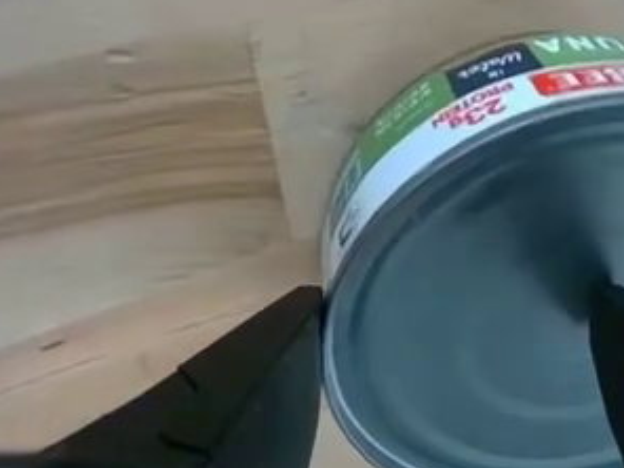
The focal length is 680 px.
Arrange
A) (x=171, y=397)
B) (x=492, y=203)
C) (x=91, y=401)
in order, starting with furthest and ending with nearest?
(x=91, y=401), (x=492, y=203), (x=171, y=397)

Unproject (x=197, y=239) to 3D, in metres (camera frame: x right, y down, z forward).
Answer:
(-0.020, 0.001, 0.125)

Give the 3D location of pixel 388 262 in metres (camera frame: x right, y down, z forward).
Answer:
(0.011, 0.004, 0.097)

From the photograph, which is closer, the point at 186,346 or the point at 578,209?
the point at 578,209

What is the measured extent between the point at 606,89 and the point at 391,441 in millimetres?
64

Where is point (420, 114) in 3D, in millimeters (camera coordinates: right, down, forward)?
(17, -18, 103)

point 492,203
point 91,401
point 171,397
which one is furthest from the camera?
point 91,401

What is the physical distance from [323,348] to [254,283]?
1.45 inches

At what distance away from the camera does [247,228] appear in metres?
0.128

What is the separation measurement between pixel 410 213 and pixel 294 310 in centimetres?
2.0

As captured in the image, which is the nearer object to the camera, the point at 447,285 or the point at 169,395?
the point at 169,395

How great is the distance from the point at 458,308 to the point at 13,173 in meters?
0.070

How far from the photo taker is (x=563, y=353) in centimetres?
10.8

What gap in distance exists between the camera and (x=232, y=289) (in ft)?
0.438

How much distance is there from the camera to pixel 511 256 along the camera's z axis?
98 mm

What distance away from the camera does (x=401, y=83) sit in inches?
4.91

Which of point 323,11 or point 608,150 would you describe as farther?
point 323,11

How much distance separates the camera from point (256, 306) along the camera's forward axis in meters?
0.137

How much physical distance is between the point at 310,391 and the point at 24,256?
5.3cm

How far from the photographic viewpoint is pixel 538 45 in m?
0.104

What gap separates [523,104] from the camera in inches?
3.52

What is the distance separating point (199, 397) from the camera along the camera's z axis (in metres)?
0.071
